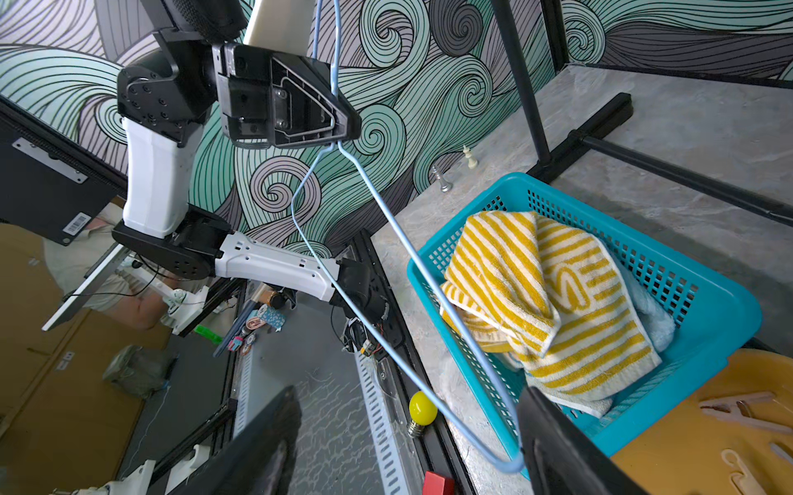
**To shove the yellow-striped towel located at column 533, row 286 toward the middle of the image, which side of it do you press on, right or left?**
right

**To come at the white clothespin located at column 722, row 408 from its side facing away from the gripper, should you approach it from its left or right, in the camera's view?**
right

